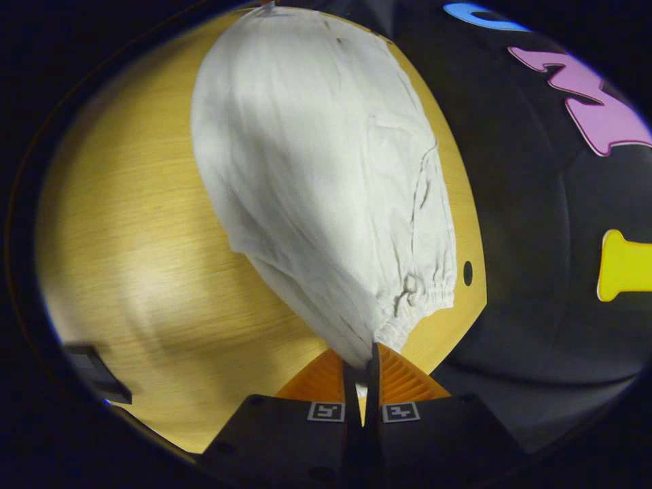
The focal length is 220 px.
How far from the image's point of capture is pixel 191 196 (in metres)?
0.13

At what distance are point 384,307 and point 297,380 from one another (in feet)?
0.44

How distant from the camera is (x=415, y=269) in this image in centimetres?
23.5

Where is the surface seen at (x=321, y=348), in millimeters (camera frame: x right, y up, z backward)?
(-7, -99, -166)

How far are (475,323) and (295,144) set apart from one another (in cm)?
62.5

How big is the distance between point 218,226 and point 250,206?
0.03 meters

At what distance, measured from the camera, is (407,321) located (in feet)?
0.69

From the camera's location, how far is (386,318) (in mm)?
197

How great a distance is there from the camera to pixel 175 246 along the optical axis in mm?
121

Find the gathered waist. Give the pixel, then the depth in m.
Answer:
[423, 299], 0.233 m

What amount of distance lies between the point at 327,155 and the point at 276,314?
6.20 inches

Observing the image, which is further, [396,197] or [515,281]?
[515,281]

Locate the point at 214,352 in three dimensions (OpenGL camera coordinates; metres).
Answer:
(-0.083, -0.085, -0.122)

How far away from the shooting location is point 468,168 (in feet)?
1.38

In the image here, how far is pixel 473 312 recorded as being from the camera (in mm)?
376

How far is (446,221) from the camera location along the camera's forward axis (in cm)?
30.4

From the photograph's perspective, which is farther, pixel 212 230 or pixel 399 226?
pixel 399 226

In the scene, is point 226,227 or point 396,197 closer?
point 226,227
